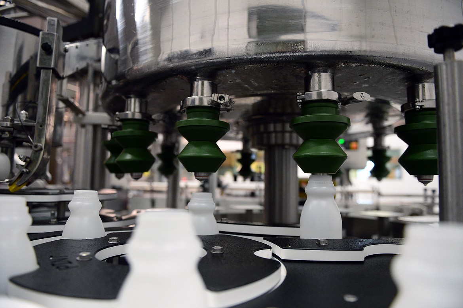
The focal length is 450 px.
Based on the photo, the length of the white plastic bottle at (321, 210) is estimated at 113 mm.
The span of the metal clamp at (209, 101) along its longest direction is 97 mm.
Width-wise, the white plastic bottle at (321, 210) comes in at 66 mm.
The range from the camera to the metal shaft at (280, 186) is 1279 mm.
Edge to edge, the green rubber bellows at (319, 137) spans 92 mm.
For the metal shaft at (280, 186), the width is 93 mm.
